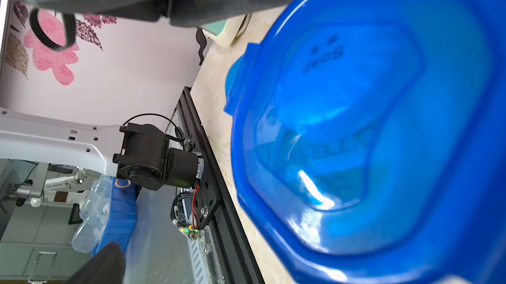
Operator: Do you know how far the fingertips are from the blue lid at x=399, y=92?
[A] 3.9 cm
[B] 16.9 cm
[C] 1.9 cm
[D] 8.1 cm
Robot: [D] 8.1 cm
